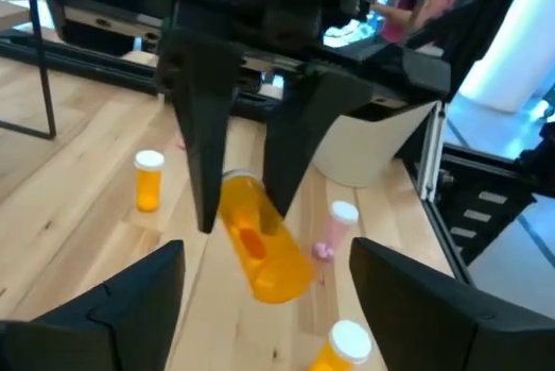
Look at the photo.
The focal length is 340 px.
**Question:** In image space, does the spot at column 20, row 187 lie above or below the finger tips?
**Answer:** Above

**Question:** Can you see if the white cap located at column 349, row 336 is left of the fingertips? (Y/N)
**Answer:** N

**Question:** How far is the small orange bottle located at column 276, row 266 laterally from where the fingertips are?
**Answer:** Right: 0.5 centimetres

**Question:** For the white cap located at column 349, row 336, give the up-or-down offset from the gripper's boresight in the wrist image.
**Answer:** Down: 10.7 centimetres

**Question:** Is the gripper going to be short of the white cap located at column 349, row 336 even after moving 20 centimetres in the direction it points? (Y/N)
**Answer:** N

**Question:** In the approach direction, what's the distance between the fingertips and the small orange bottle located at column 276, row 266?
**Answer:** 1.5 centimetres

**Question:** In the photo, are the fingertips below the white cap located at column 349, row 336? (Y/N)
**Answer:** N

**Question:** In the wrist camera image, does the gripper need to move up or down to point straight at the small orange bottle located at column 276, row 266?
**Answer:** Down

